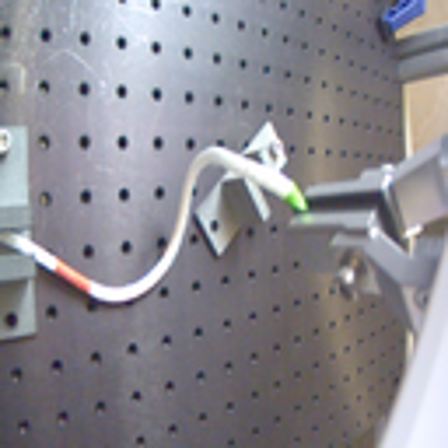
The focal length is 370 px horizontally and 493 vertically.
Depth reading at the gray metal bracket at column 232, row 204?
26.7cm.
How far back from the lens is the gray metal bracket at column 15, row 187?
18.0cm.
